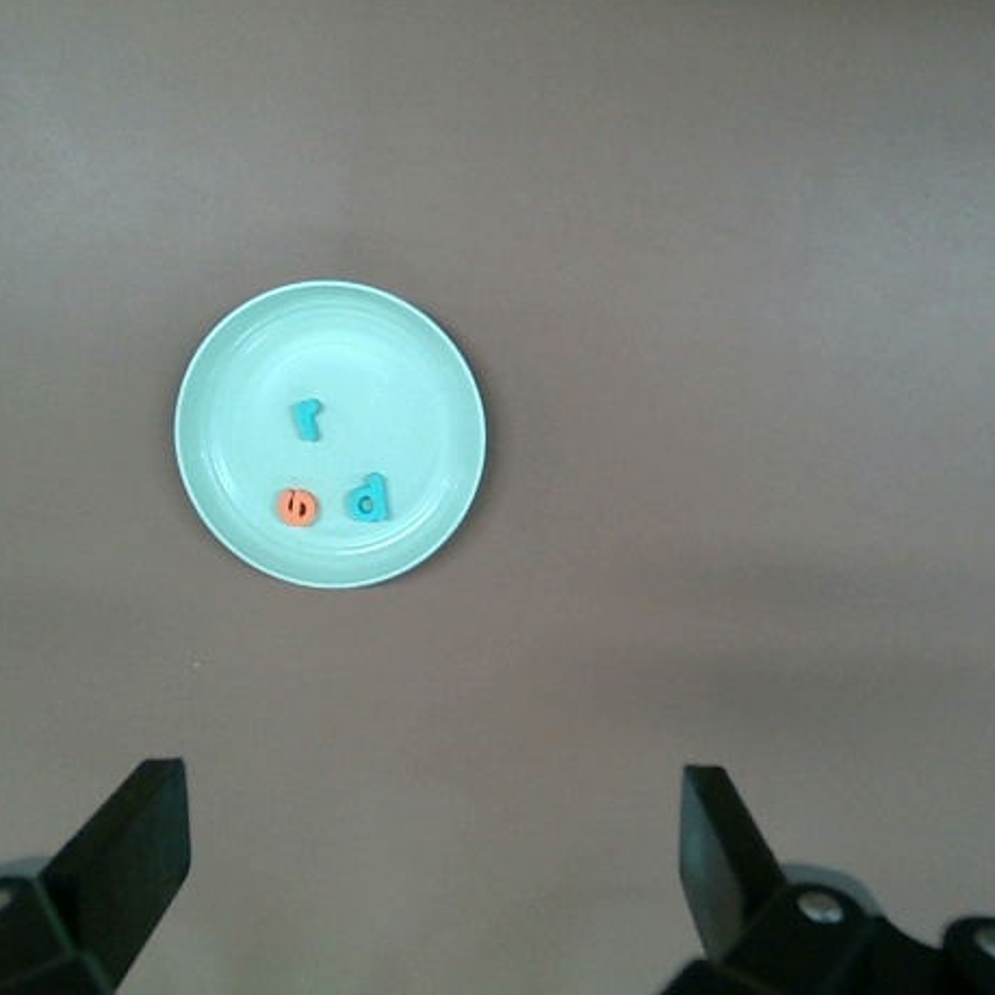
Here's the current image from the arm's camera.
The blue plate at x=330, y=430 lies to the gripper's left.
The fingertips would draw even with the blue plate after a forward move of 0.403 meters.
In the camera picture, the vertical way to aim at the blue plate is up.
